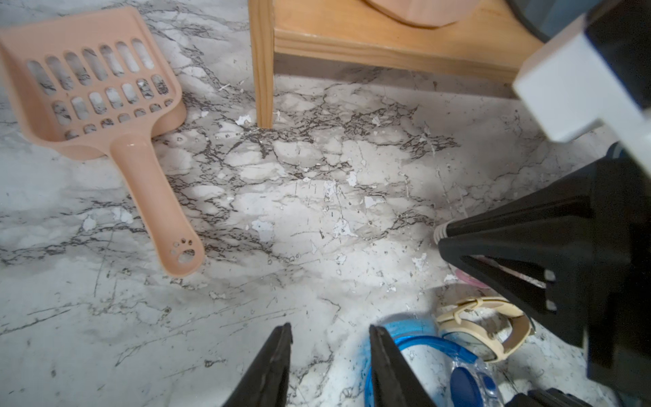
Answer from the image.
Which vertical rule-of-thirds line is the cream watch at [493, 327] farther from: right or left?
left
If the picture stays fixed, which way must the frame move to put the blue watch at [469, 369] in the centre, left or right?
right
